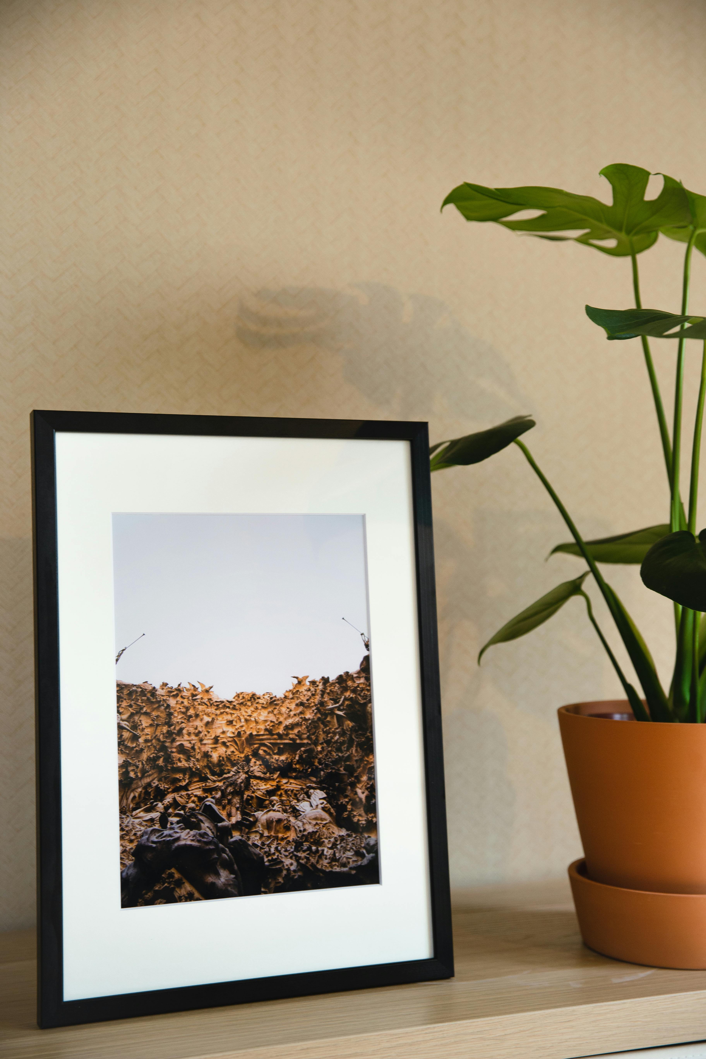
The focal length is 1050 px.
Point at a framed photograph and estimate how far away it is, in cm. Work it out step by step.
Pixel: (235, 712)
Endpoints: (231, 419), (235, 1000)
Apparent size = sqrt((235 - 231)^2 + (1000 - 419)^2) = 581 px
Physical size: about 41.4 cm
Depth = focal length * physical size / apparent size = 1050 * 41.4 / 581 = 74.8 cm
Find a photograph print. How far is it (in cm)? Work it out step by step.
Pixel: (242, 706)
Endpoints: (239, 516), (246, 894)
Apparent size = sqrt((246 - 239)^2 + (894 - 516)^2) = 378 px
Physical size: about 27.2 cm
Depth = focal length * physical size / apparent size = 1050 * 27.2 / 378 = 75.6 cm
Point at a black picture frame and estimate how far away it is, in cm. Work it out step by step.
Pixel: (52, 723)
Endpoints: (217, 418), (217, 1003)
Apparent size = 1003 - 418 = 585 px
Physical size: about 40.4 cm
Depth = focal length * physical size / apparent size = 1050 * 40.4 / 585 = 72.5 cm
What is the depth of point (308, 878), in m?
0.749
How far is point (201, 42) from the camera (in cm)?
98.4
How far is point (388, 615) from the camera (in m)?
0.788
